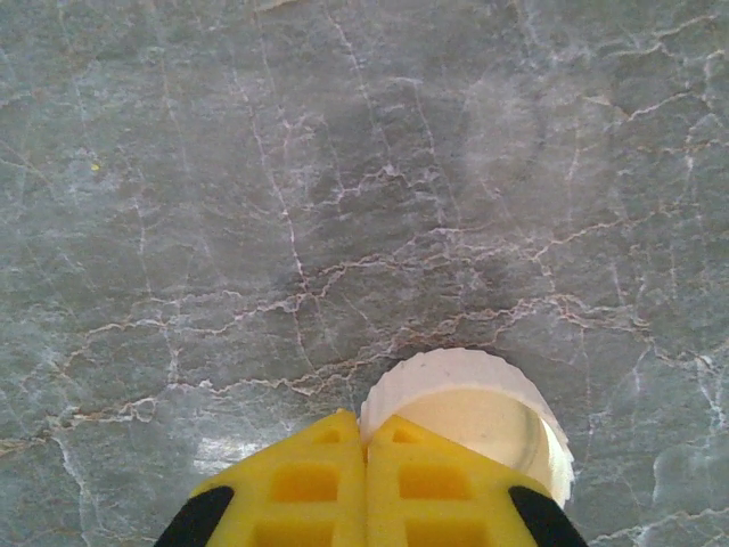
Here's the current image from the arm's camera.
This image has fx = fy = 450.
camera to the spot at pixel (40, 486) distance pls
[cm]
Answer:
10.8 centimeters, roughly.
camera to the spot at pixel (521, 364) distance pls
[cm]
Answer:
9.5 centimeters, roughly.
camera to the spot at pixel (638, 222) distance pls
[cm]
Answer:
8.7 centimeters, roughly.
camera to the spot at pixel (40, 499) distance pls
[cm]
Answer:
10.9 centimeters, roughly.
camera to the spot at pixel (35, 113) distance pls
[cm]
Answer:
8.7 centimeters, roughly.
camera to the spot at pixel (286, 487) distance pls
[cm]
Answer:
7.1 centimeters, roughly.
